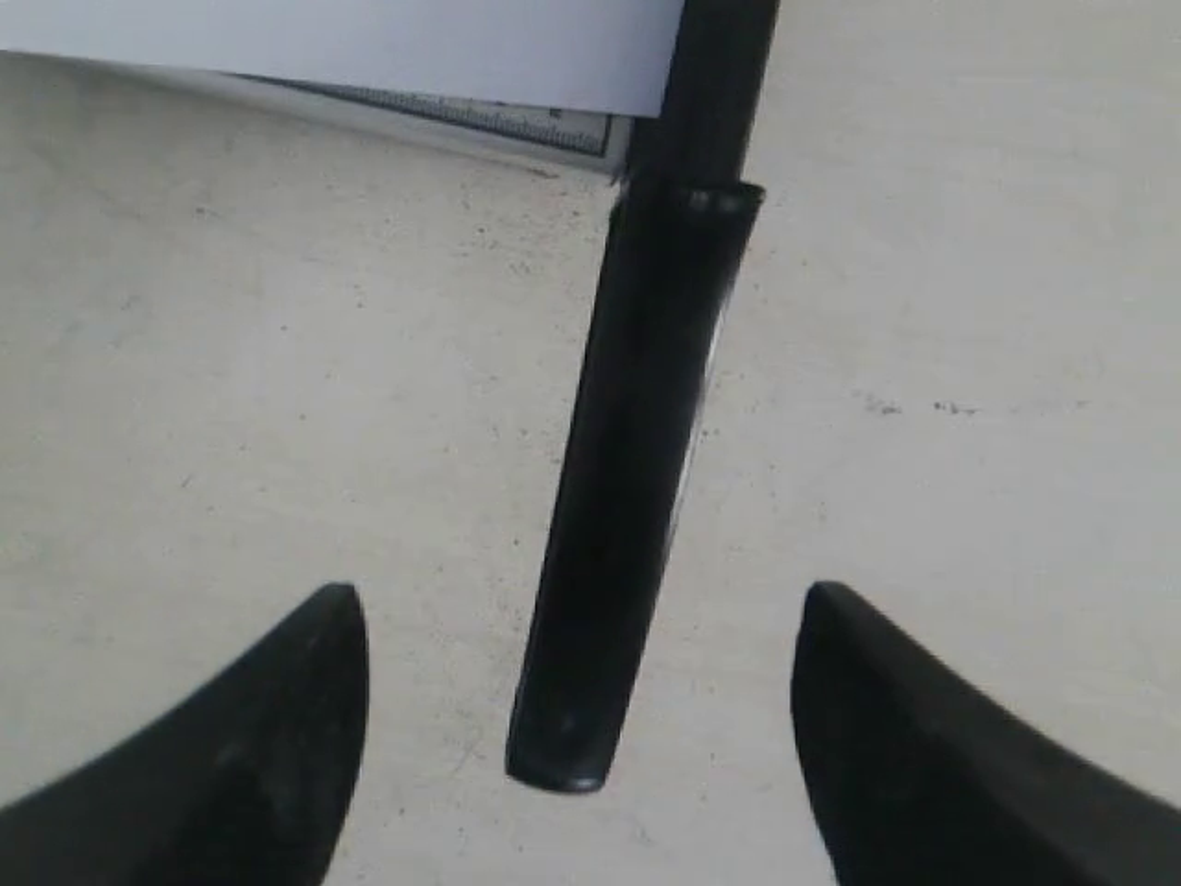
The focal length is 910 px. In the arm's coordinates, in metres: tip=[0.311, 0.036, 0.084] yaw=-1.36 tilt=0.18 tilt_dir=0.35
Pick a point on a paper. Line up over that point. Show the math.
Paper: at (550, 54)
Going straight down, the gripper lands at: (585, 582)
Gap right in the image ≈ -0.008 m
Gap up in the image ≈ 0.085 m
Image right, in the arm's axes = (cos(yaw), sin(yaw)) = (cos(-1.36), sin(-1.36)) = (0.209, -0.978)
Image up, in the arm's axes = (-sin(yaw), cos(yaw)) = (0.978, 0.209)
Move = gap right × image right + gap up × image up = -0.008 × (0.209, -0.978) + 0.085 × (0.978, 0.209) = (0.081, 0.026) m
Target = tip + move = (0.311, 0.036) + (0.081, 0.026) = (0.392, 0.062) m
Length of the move = √(0.081² + 0.026²) = 0.085 m
Lined up before the move (within 0.02 m)? 0.085 ≥ 0.02, so no
